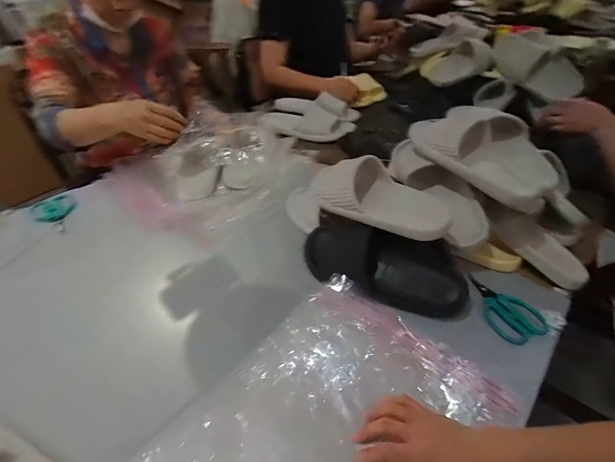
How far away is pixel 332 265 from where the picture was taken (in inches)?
22.66

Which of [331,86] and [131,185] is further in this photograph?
[331,86]

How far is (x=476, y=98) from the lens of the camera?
49.87 inches

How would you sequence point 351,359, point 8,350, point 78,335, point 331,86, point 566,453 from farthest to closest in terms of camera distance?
point 331,86, point 78,335, point 8,350, point 351,359, point 566,453

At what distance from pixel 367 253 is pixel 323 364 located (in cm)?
18.6

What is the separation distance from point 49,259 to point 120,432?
37.1cm

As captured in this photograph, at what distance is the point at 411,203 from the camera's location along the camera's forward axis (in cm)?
54.7

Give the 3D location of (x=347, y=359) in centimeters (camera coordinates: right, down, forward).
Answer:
(5.6, 18.0, 46.5)

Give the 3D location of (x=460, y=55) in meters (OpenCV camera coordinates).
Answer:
(0.570, -0.652, 1.252)

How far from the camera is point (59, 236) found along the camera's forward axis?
28.35 inches

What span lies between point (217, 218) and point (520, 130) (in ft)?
2.099

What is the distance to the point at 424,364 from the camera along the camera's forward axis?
462 mm

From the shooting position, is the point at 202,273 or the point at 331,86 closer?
the point at 202,273

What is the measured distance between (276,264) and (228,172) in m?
0.306

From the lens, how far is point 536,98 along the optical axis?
117.2 cm

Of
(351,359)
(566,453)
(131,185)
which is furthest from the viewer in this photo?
(131,185)

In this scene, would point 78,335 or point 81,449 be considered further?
point 78,335

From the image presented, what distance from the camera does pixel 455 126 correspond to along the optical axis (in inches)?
26.70

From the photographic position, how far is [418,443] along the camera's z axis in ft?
1.232

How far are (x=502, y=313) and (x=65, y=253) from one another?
843 mm

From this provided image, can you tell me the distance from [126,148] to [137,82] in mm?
196

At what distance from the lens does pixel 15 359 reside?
60.7 cm

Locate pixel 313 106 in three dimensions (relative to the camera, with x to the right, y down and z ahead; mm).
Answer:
(19, -369, 1004)
